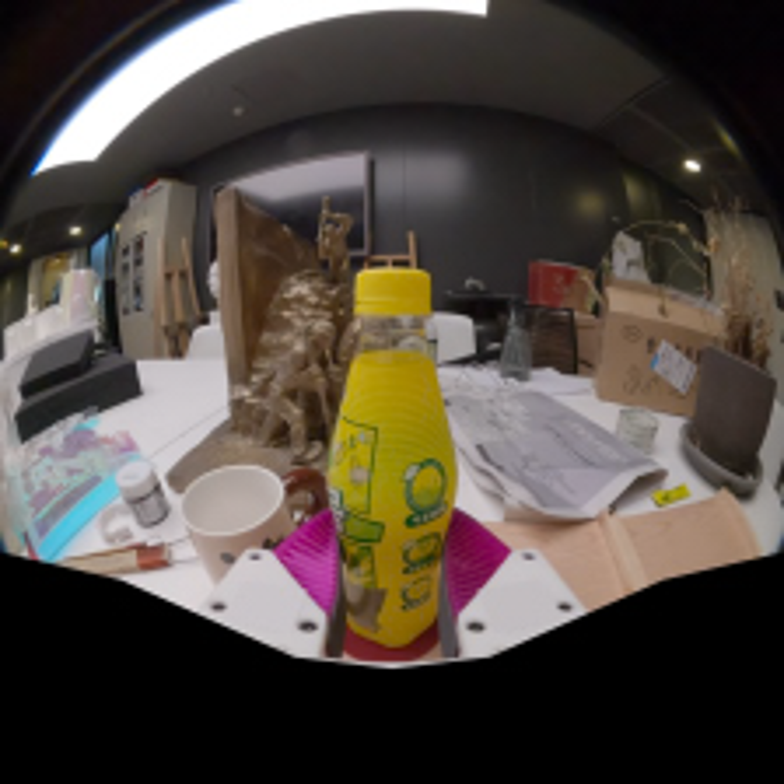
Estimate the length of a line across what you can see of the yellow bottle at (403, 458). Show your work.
Real size ≈ 4.8 cm
Endpoints: (330, 458), (453, 458)
Apparent size = 453 − 330 = 123 px
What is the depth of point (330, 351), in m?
0.373
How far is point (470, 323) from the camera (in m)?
1.536
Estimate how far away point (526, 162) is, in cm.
178.4
